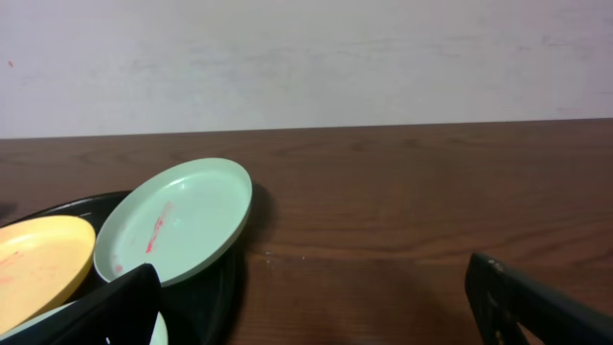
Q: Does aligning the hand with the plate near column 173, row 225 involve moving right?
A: nope
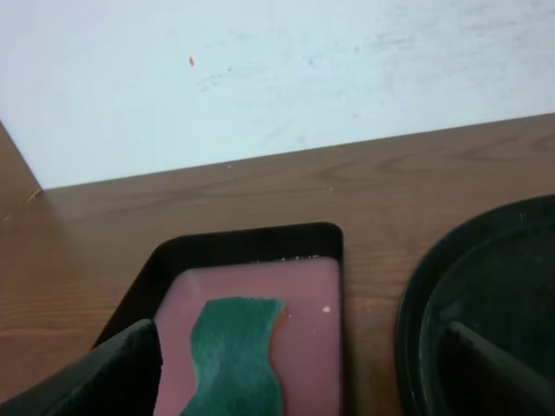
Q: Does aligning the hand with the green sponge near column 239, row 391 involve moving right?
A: nope
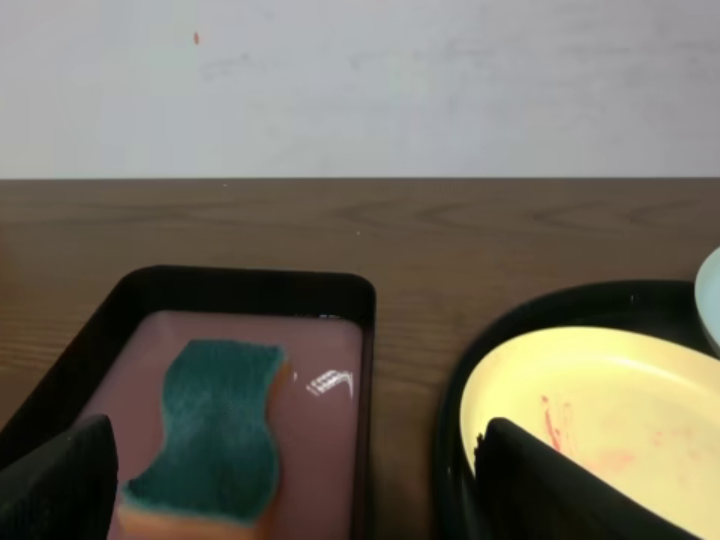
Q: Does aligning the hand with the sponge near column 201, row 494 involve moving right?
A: nope
